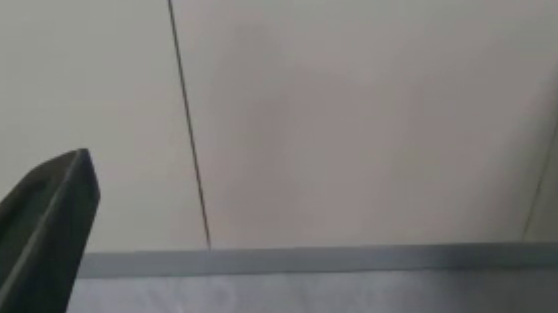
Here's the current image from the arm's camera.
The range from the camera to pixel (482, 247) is 925 millimetres.
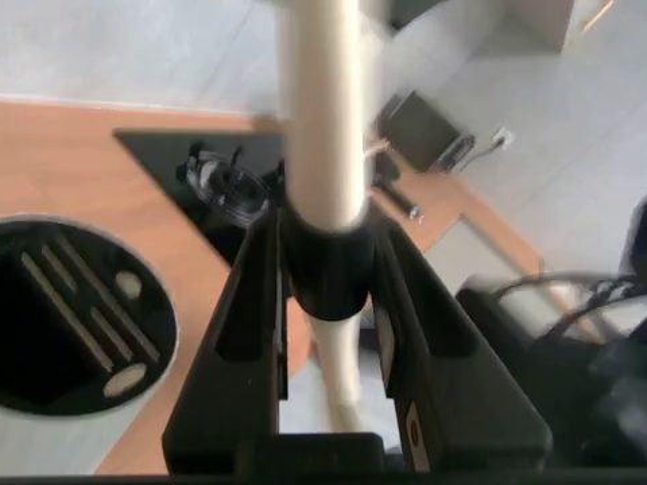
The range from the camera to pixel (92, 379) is 226 millimetres.
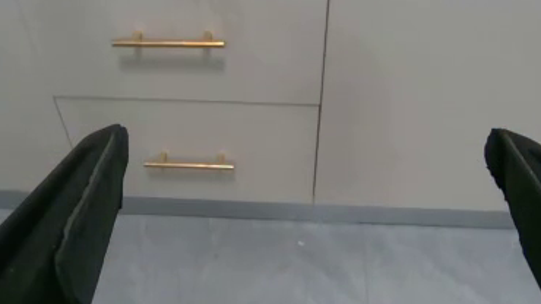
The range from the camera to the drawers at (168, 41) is 648 millimetres.
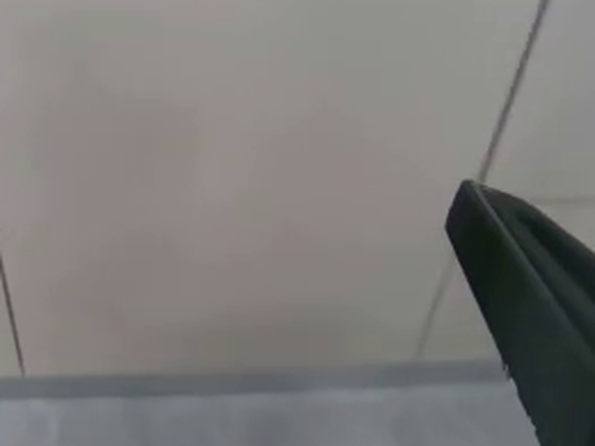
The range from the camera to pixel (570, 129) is 646 millimetres.
